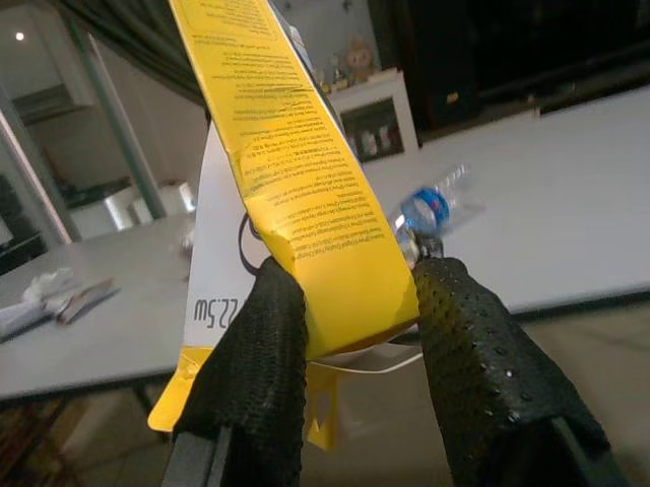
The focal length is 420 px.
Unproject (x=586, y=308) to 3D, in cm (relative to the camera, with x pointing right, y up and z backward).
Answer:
(17.5, -4.5, -27.5)

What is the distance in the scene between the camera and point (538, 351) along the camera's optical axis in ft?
0.214

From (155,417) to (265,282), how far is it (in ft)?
0.250

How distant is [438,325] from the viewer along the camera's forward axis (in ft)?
0.271

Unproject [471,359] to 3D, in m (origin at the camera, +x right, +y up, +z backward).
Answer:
(0.023, -0.019, -0.066)

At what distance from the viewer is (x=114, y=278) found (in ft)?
2.145

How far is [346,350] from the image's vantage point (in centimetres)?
9.8

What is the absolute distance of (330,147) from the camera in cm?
12.6

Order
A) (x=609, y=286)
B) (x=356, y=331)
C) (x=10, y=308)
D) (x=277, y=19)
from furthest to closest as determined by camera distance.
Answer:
(x=10, y=308) > (x=609, y=286) > (x=277, y=19) > (x=356, y=331)

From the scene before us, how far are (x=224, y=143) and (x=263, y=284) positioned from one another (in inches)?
1.94

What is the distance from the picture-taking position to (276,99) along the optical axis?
13.0cm

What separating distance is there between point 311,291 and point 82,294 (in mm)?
557

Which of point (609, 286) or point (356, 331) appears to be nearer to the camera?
point (356, 331)

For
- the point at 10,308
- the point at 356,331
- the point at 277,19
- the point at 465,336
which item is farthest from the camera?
the point at 10,308

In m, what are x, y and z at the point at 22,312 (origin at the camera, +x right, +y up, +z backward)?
(-0.407, -0.094, -0.545)

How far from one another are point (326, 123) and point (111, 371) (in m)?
0.346

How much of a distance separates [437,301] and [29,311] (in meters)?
0.632

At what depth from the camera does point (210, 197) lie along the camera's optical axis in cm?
15.2

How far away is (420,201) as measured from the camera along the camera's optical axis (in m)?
0.409

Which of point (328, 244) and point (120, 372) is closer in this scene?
point (328, 244)

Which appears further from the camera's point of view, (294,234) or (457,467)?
(294,234)

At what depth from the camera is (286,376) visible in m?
0.065
